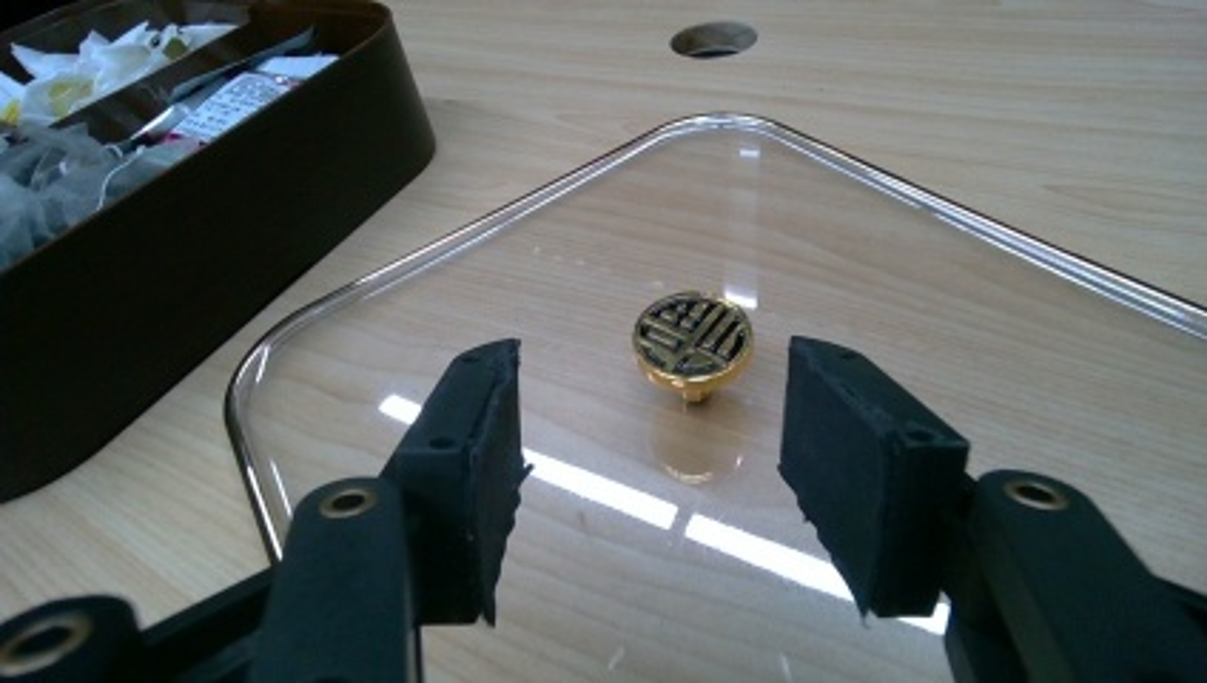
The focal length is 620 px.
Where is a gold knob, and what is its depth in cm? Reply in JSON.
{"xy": [693, 340], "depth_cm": 16.8}
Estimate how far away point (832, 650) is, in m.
0.14
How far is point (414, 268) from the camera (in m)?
0.25
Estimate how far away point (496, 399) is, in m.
0.09
